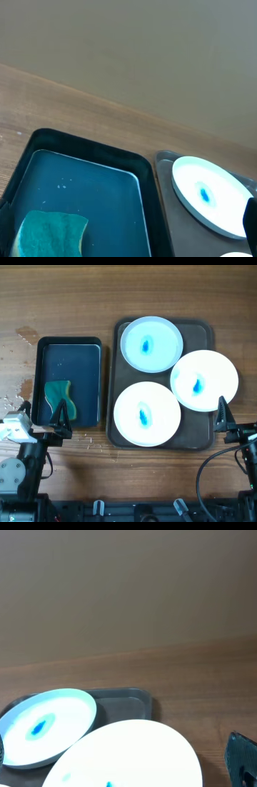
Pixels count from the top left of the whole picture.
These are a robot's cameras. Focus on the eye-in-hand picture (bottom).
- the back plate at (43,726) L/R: left
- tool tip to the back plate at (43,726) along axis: 25.0 centimeters
